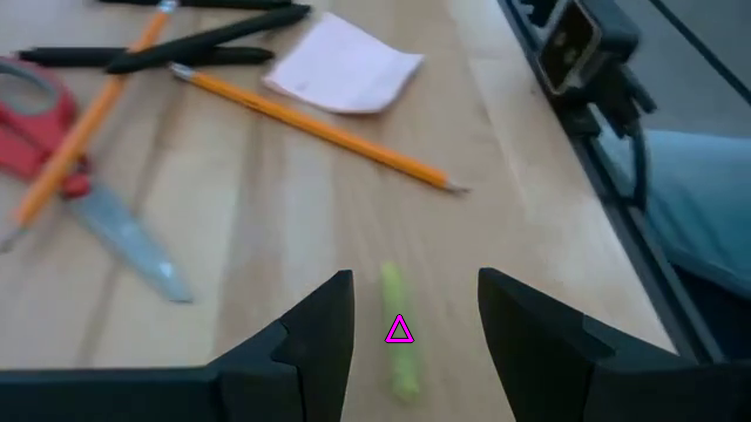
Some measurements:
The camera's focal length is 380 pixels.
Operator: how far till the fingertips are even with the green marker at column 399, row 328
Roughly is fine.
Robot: about 3 centimeters
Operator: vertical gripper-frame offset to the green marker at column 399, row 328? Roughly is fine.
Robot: 4 centimeters down
